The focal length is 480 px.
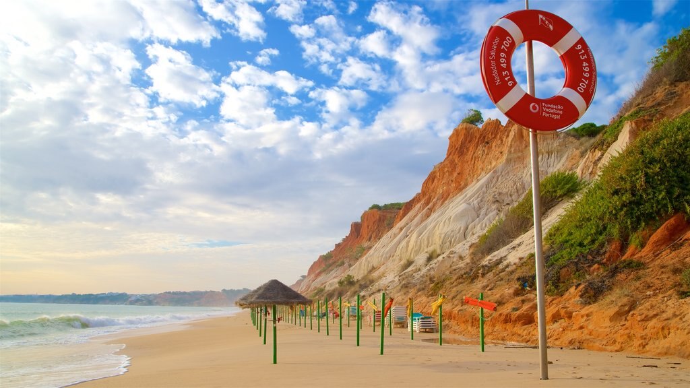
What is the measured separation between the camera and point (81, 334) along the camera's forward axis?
25.0 meters

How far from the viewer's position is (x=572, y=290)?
1160cm

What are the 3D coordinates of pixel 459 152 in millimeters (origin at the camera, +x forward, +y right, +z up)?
(39719, 9446, 3407)

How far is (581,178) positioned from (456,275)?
24.3 feet

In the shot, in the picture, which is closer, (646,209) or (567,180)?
(646,209)

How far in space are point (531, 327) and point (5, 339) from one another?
21.8 meters

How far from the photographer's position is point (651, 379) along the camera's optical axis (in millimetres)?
5910

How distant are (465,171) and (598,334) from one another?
92.8ft

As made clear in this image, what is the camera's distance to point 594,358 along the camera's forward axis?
8141 millimetres

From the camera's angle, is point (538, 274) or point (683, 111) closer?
point (538, 274)

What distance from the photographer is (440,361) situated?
27.5 feet

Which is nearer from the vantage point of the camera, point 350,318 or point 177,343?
point 177,343

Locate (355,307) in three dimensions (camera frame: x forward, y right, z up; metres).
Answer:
(25.45, 0.55, -5.98)

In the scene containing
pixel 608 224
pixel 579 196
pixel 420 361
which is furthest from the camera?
pixel 579 196

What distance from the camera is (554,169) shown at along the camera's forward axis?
1082 inches

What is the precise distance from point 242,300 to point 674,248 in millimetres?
10560

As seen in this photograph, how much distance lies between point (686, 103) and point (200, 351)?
18702mm

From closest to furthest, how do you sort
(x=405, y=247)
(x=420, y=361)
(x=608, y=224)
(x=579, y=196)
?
(x=420, y=361)
(x=608, y=224)
(x=579, y=196)
(x=405, y=247)

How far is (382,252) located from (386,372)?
32.3 m

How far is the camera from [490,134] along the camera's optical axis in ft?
119

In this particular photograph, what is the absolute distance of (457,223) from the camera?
30.2 m

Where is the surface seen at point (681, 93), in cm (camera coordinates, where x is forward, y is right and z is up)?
(1822, 1269, 377)

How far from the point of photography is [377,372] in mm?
7414
